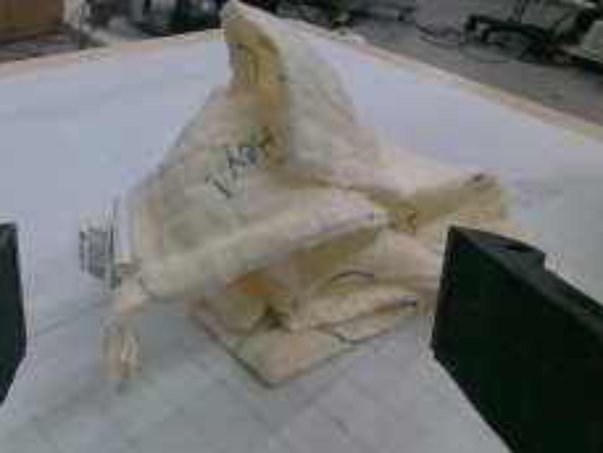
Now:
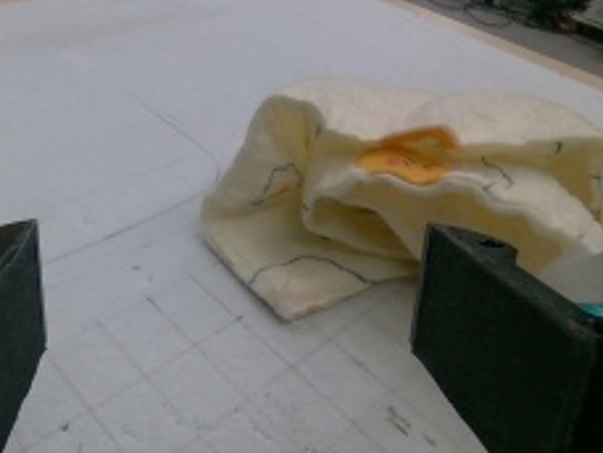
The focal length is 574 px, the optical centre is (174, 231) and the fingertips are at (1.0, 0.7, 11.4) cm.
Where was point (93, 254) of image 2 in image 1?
[83, 322]
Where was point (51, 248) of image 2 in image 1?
[42, 318]
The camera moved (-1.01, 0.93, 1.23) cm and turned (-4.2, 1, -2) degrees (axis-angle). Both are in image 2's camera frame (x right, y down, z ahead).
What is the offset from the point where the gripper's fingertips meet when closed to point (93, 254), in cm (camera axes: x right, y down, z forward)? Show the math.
In image 1: (83, 322)
Lens distortion: small
Without the rotation = (83, 322) rotated by (4.2, -1, 2) degrees = (71, 276)
Parallax in x = 71 − 93 = -22 px
Pixels from centre = 71 − 174 = -103 px
Depth = (focal length × move right − pixels from centre × move ahead) / parallax = (574 × (-1.01) − (-103) × 1.23) / (-22) = (-579.74 − (-126.69)) / (-22) = -453.05 / (-22) = 20.6 cm
Right of the camera = (x − centre x) × depth / focal length = (93 − 174) × 20.6 / 574 = -2.9 cm
Down from the camera = (y − centre y) × depth / focal length = (254 − 231) × 20.6 / 574 = 0.8 cm
From the fingertips = (right, down, depth) − fingertips = (-2.9, 0.8, 20.6) − (1.0, 0.7, 11.4) = (-3.9, 0.1, 9.2) cm
Between the fingers? no
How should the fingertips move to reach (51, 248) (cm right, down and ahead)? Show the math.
In image 1: (42, 318)
Lens distortion: small
Without the rotation = (42, 318) rotated by (4.2, -1, 2) degrees = (30, 271)
Parallax in y = 271 − 248 = 23 px
Pixels from centre = 271 − 231 = 40 px
Depth = (focal length × move down − pixels from centre × move ahead) / parallax = (574 × 0.93 − 40 × 1.23) / 23 = (533.82 − 49.2) / 23 = 484.62 / 23 = 21.1 cm
Right of the camera = (x − centre x) × depth / focal length = (51 − 174) × 21.1 / 574 = -4.5 cm
Down from the camera = (y − centre y) × depth / focal length = (248 − 231) × 21.1 / 574 = 0.6 cm
From the fingertips = (right, down, depth) − fingertips = (-4.5, 0.6, 21.1) − (1.0, 0.7, 11.4) = (-5.5, -0.1, 9.7) cm
Between the fingers? no
